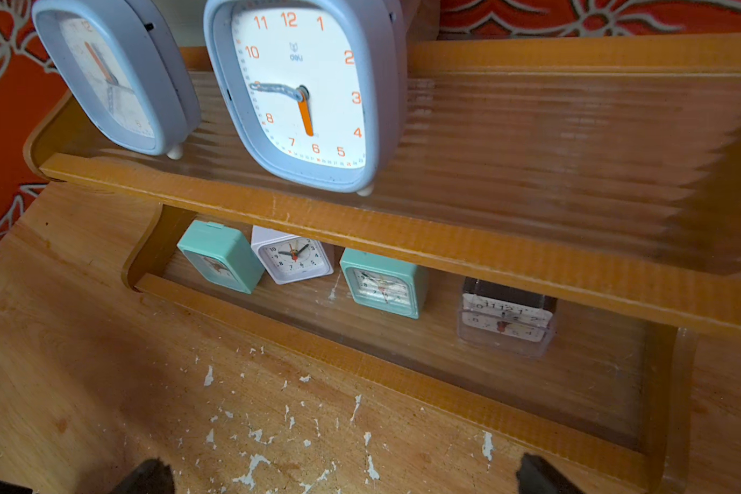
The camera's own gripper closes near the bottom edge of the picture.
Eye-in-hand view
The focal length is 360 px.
<question>Measure how far the dark cube clock at pixel x=507, y=315 is from the gripper's fingertips. Tell me briefly.</question>
<answer>18.8 cm.</answer>
<question>Give the straight-line distance between the lowest tier at pixel x=395, y=382 and the tool tip. Tell me briefly.</question>
<answer>Distance is 19.6 cm.</answer>
